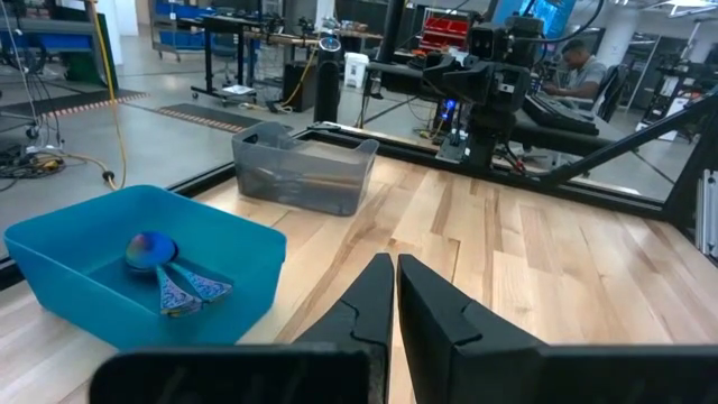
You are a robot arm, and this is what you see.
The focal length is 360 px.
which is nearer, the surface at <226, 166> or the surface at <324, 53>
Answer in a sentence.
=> The nearer to the camera, of the surface at <226, 166> and the surface at <324, 53>, is the surface at <226, 166>.
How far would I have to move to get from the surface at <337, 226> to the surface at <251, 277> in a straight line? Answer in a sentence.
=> The segment joining the surface at <337, 226> and the surface at <251, 277> has a length of 0.22 m.
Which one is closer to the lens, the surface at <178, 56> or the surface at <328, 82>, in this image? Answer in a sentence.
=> Looking at the surface at <178, 56> and the surface at <328, 82>, what sits nearer the lens is the surface at <328, 82>.
